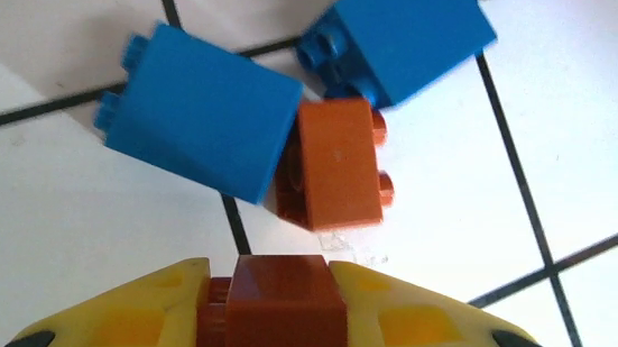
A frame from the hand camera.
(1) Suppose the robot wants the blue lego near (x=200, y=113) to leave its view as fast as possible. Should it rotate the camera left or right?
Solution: right
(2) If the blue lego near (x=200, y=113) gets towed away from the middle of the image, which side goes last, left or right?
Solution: right
